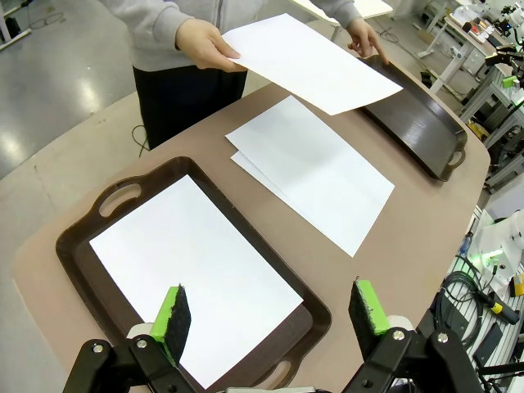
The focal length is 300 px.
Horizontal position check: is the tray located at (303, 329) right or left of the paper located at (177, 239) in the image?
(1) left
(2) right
(2) right
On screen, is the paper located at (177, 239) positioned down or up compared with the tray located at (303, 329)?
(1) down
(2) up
(2) up
